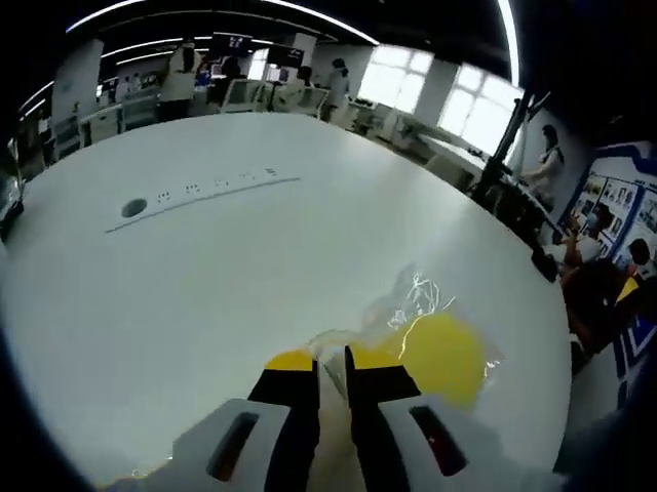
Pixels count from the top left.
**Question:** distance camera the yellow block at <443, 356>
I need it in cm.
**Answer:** 10.7 centimeters

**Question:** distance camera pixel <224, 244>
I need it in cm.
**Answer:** 18.8 centimeters

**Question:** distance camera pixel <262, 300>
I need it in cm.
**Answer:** 15.6 centimeters

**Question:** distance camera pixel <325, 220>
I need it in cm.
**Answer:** 25.4 centimeters

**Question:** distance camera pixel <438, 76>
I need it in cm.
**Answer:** 310.8 centimeters

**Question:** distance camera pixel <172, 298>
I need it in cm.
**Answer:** 13.1 centimeters

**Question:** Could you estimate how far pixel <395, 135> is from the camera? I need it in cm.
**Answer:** 433.1 centimeters

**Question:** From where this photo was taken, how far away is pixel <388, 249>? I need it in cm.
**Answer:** 24.2 centimeters

